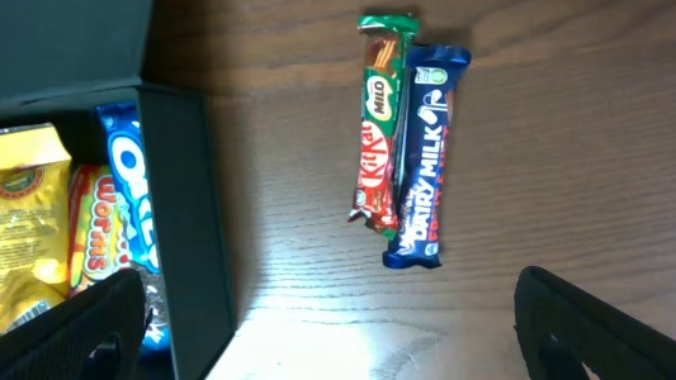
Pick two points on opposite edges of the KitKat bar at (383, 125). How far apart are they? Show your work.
True span ≈ 13.6 cm
Endpoints: (378, 230), (389, 15)
Apparent span = √((389 − 378)² + (230 − 15)²) = 215 px
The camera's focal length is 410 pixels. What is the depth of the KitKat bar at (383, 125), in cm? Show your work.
Distance = focal length × true span ÷ apparent span = 410 × 13.6 ÷ 215 = 25.9 cm
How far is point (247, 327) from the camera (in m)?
0.31
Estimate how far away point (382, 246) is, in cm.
28.7
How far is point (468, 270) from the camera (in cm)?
27.9
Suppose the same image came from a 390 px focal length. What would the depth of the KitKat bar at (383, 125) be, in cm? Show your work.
Distance = focal length × true span ÷ apparent span = 390 × 13.6 ÷ 215 = 24.7 cm
